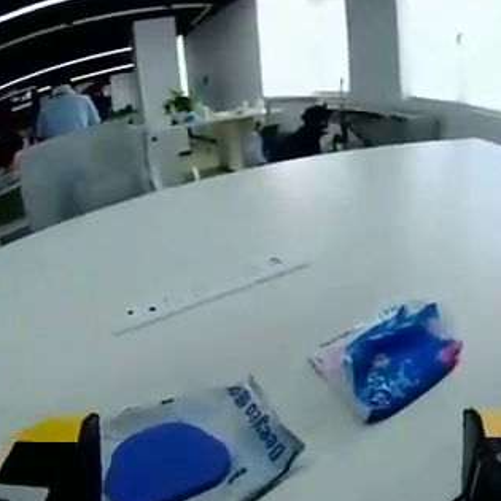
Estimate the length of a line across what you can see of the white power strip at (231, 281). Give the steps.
True size ≈ 26.7 cm
Edges: (121, 321), (292, 260)
Size in pixels = √((292 - 121)² + (321 - 260)²) = 182 px
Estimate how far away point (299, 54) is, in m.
3.228
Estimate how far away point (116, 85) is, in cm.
474.4
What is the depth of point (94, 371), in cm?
34.3
